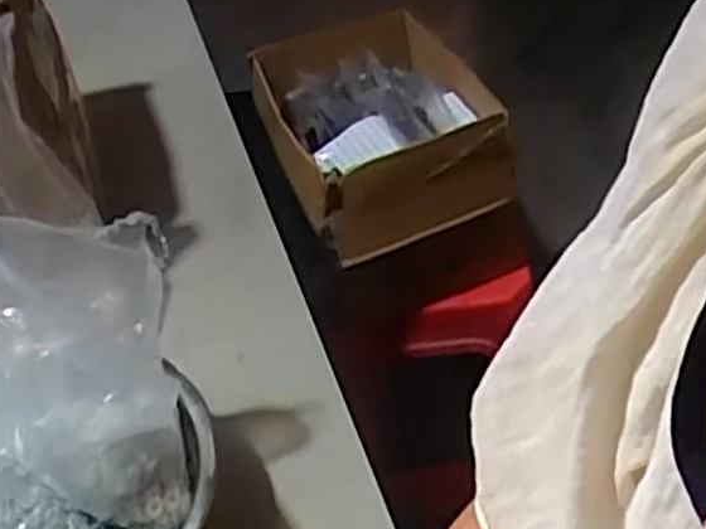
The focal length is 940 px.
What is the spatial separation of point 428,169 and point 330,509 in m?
0.553

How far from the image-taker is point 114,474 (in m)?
0.561

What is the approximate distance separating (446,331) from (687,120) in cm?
102.3

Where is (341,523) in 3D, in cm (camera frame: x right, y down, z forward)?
(-0.8, 17.0, 62.0)

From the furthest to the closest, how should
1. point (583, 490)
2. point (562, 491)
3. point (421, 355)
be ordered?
1. point (421, 355)
2. point (562, 491)
3. point (583, 490)

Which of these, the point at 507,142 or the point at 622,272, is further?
the point at 507,142

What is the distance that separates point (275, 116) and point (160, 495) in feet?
2.560

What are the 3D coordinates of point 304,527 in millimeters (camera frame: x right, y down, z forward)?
(-32, 173, 623)

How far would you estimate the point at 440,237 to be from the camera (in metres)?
1.156

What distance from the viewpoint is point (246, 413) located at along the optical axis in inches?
27.20

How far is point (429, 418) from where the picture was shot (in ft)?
4.369

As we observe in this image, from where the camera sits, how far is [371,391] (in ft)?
4.187

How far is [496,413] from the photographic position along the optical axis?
1.195ft

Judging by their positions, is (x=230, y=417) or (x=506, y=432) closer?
(x=506, y=432)

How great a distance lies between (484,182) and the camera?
44.54 inches

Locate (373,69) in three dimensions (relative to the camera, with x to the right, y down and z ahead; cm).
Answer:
(3.2, -29.4, 143.0)

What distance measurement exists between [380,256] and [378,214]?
0.213 feet

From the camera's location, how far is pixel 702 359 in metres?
0.217

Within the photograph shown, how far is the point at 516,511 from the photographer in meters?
0.347

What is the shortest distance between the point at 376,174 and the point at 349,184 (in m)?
0.034

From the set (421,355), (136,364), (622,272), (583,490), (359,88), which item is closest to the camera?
(622,272)

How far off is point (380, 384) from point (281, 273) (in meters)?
0.451
